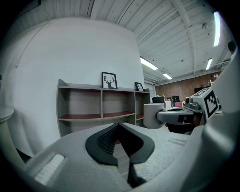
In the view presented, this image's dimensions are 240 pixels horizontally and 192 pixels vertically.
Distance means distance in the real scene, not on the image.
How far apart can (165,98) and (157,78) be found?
1.944 metres

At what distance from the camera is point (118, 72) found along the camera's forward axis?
2.052ft

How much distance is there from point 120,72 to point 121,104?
37.5 cm

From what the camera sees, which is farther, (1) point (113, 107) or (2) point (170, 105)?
(2) point (170, 105)

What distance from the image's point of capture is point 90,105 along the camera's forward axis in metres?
0.461

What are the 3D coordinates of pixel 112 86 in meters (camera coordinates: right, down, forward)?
(-0.068, -0.085, 0.526)

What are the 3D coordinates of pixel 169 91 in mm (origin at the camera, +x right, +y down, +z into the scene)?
(4202, -344, 3869)

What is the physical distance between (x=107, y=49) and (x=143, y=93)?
0.733 metres

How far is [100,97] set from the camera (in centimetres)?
42.4

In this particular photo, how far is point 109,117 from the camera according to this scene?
0.403 metres

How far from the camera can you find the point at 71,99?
389 mm

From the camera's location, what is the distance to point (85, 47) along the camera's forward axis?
1.544 feet

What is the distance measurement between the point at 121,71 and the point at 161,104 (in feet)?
1.941

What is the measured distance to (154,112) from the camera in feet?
0.505

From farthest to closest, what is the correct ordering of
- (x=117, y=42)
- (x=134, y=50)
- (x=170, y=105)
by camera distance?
(x=170, y=105) → (x=134, y=50) → (x=117, y=42)

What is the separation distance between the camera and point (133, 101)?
20.96 inches

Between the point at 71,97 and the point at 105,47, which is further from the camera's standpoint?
the point at 105,47
